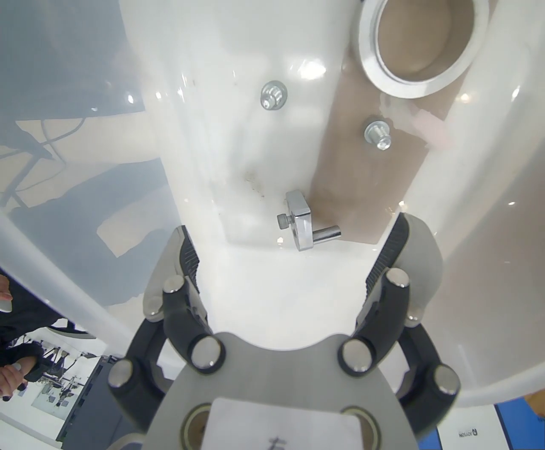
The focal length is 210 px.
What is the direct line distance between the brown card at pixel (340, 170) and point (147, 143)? 11.9 cm
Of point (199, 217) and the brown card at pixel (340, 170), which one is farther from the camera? point (199, 217)
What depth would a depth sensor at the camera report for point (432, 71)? 8.3 cm
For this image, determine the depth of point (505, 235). 13.4 cm
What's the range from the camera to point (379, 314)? 7.0 cm
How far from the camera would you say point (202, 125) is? 11.3 cm
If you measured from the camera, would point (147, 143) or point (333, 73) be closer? point (333, 73)
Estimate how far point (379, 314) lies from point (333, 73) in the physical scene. 10.4 cm
